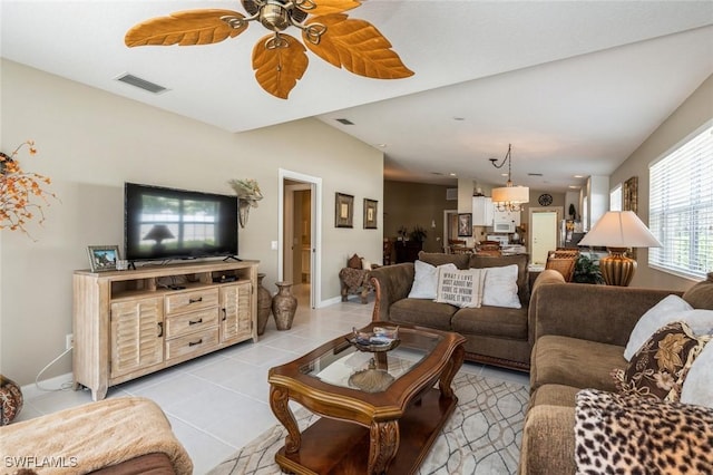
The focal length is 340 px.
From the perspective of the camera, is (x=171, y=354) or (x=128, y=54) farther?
(x=171, y=354)

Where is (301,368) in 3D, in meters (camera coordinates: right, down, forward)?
(-0.29, 0.68, 1.78)

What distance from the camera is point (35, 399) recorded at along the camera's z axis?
2494mm

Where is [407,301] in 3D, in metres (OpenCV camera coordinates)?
(0.52, 0.66, 3.50)

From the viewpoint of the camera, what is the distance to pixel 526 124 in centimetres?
439

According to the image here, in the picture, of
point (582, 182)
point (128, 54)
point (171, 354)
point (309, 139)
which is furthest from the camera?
point (582, 182)

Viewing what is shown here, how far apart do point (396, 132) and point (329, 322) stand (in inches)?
120

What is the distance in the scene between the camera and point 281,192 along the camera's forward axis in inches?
188

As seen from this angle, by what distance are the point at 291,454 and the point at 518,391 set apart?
5.85ft

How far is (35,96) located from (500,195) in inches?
227

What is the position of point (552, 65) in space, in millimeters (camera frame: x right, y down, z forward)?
(1653, -1455, 2889)

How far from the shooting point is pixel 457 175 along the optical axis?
8977 mm

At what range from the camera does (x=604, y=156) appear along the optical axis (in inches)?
230

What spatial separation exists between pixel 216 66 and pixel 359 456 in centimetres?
268

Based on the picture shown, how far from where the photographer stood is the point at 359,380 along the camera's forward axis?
1.80 metres

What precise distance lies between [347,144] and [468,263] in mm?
3291

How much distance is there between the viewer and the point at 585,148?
213 inches

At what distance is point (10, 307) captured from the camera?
2.49 meters

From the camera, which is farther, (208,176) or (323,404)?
(208,176)

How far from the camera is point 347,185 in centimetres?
610

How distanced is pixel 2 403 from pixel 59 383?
71cm

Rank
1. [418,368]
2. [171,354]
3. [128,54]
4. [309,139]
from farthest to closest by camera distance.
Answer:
[309,139], [171,354], [128,54], [418,368]

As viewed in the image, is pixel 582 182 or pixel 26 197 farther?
pixel 582 182
